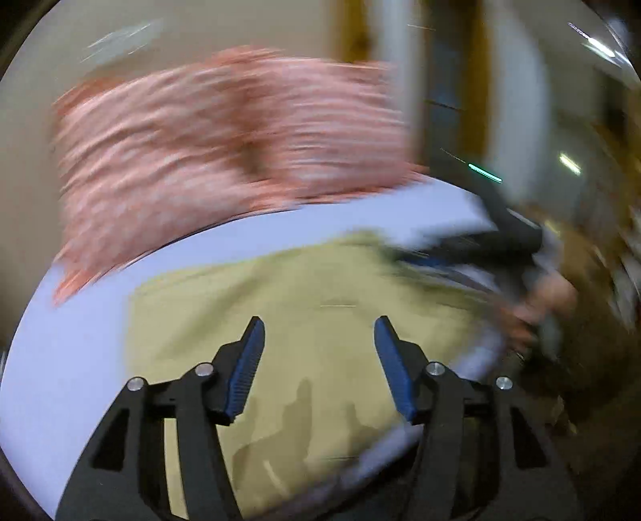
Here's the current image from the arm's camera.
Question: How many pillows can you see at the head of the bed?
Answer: There are two pillows.

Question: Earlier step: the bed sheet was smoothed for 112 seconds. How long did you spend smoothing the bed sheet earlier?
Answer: 112 seconds

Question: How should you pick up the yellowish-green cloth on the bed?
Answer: Pinch an edge and lift gently

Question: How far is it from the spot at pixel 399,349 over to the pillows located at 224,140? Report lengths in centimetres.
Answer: A straight line from the spot at pixel 399,349 to the pillows located at 224,140 would be 54.3 cm long.

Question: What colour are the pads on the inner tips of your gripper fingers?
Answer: Blue

